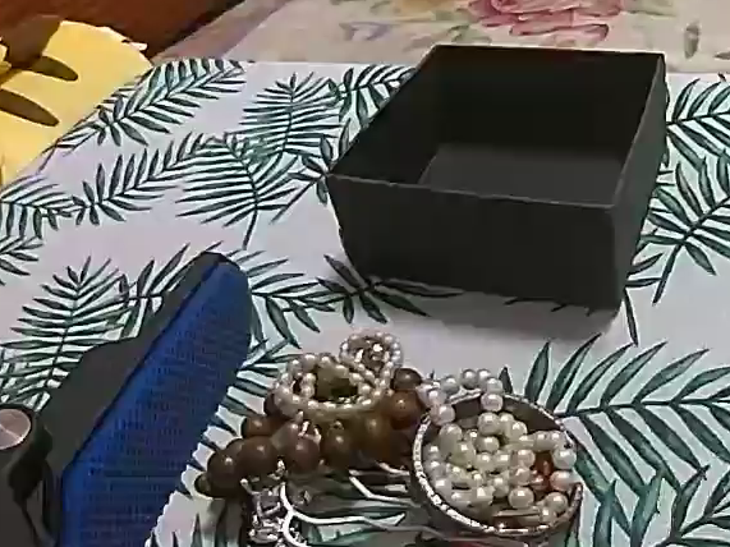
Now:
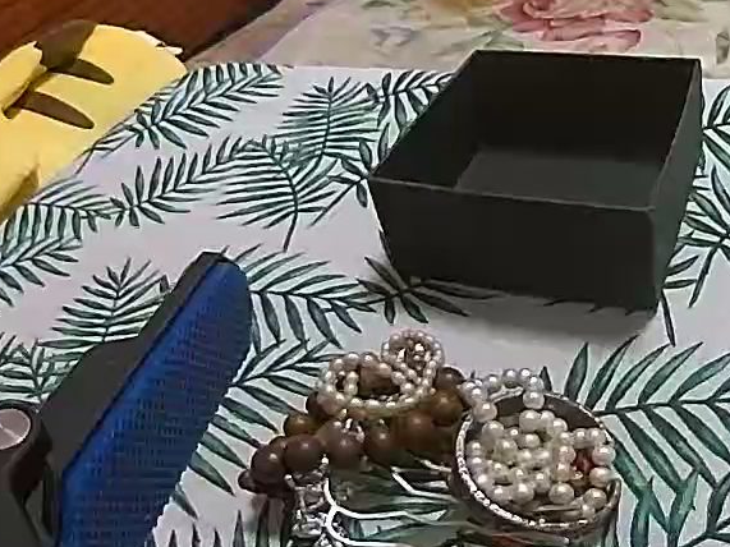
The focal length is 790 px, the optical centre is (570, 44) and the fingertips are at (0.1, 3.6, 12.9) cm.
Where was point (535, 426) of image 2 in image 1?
[493, 428]
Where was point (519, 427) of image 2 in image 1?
[478, 430]
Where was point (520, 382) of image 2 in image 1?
[479, 384]
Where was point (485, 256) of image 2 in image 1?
[445, 254]
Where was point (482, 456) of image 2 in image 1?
[440, 460]
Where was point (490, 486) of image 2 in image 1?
[448, 490]
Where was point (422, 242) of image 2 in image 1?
[381, 240]
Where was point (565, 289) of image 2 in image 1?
[526, 288]
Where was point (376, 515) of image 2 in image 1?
[334, 520]
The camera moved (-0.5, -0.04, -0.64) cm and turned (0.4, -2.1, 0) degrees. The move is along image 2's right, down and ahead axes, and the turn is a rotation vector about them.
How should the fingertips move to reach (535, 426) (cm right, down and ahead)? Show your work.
Match in image 1: (493, 428)
Lens distortion: too large to triangulate
Depth ≈ 25.2 cm
Right of the camera ≈ -1.2 cm
Down from the camera ≈ 13.3 cm
From the fingertips = (right, down, depth) - fingertips = (-1.2, 13.3, 25.2) - (0.1, 3.6, 12.9) = (-1.3, 9.7, 12.3) cm
If I closed now, would that point be between the fingertips? no
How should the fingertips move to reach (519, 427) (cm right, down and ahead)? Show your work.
Match in image 1: (478, 430)
Lens distortion: too large to triangulate
Depth ≈ 25.4 cm
Right of the camera ≈ -1.8 cm
Down from the camera ≈ 13.4 cm
From the fingertips = (right, down, depth) - fingertips = (-1.8, 13.4, 25.4) - (0.1, 3.6, 12.9) = (-1.9, 9.8, 12.5) cm
If I closed now, would that point be between the fingertips? no
